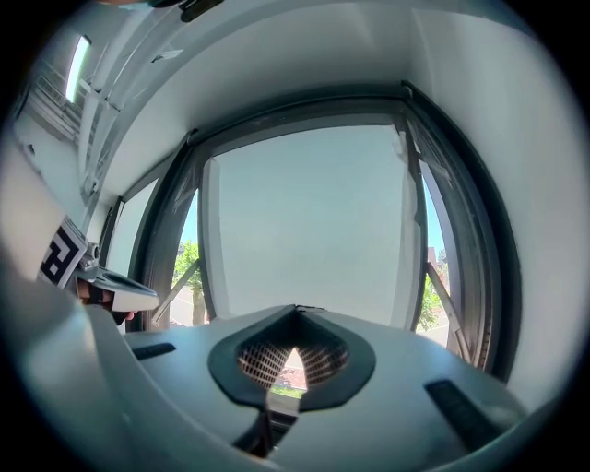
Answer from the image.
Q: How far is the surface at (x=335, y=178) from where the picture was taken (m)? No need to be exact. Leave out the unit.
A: 0.41
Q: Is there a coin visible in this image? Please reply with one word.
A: No
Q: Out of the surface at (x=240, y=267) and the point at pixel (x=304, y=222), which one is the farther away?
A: surface at (x=240, y=267)
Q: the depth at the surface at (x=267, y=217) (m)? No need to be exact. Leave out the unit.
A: 0.47
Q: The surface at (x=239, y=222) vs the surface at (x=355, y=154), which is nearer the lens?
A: surface at (x=355, y=154)
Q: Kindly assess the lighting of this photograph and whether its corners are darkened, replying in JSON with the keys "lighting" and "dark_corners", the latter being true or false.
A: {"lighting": "bright daylight", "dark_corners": true}
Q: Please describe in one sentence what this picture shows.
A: A fisheye view from a gripper-mounted camera shows a large, pale, window-like panel in a dark frame, with greenery visible through gaps at its sides and part of a device bearing a black-and-white square marker at the left.
